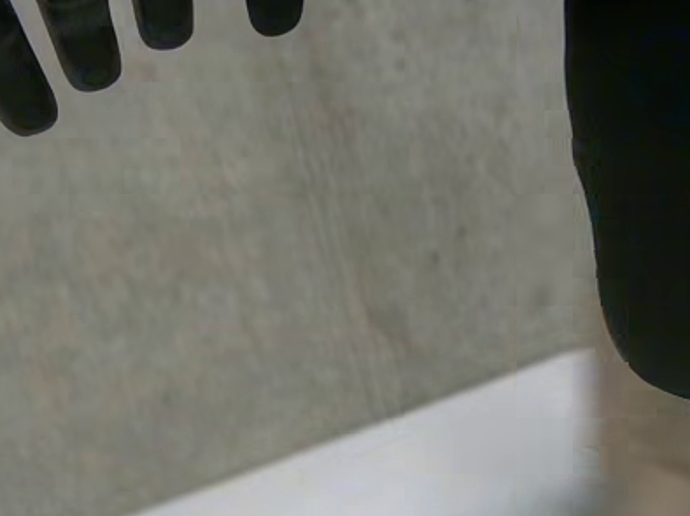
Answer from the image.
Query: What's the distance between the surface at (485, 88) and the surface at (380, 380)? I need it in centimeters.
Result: 32.8
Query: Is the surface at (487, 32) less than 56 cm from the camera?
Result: no
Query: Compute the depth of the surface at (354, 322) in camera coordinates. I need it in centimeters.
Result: 71.4
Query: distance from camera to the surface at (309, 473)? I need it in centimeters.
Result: 65.6
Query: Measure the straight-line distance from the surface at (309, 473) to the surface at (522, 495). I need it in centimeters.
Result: 21.0
